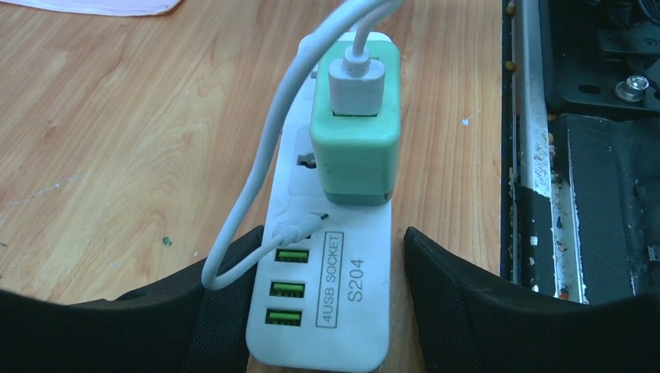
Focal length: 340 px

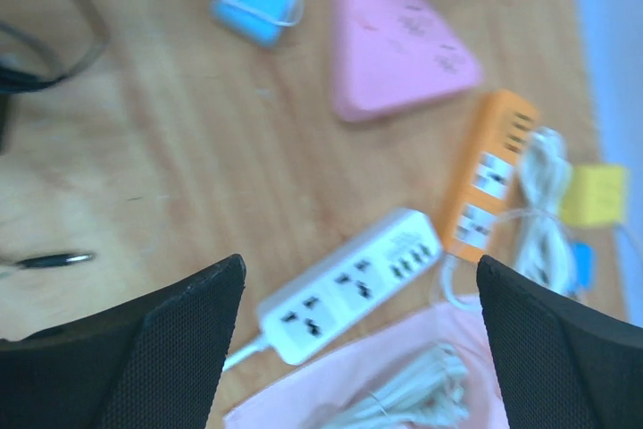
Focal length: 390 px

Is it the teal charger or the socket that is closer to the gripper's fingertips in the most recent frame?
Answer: the socket
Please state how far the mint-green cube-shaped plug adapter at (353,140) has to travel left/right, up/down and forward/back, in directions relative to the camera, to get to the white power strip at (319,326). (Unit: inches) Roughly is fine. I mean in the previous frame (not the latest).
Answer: left 0 in / down 2 in / forward 1 in
